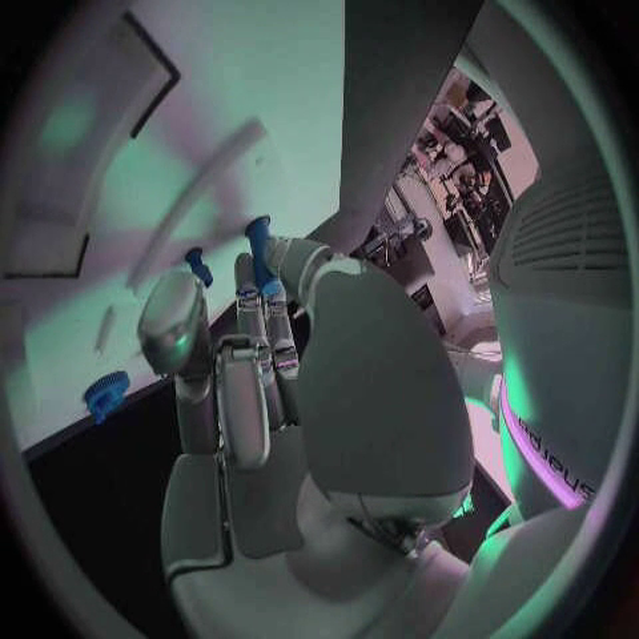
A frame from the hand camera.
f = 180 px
> What distance separates point <167, 264> from the camera? Answer in cm. A rough figure will do. Return JSON.
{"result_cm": 9}
> How far away from the viewer does point <353, 147> sit? Answer in cm. A rough figure will do. Return JSON.
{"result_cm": 12}
> Estimate the distance that separates point <192, 197> and point <353, 147>. Answer in cm. A rough figure will do. Return JSON.
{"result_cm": 13}
> distance from camera to point <168, 264>? Answer in cm. A rough figure will do. Return JSON.
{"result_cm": 9}
> What's the camera depth reading for point <192, 197>? Answer in cm. A rough figure will do. Return JSON.
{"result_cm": 7}
> Compute the depth of point <445, 257> in camera coordinates. Answer in cm. A rough figure will do. Return JSON.
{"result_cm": 229}
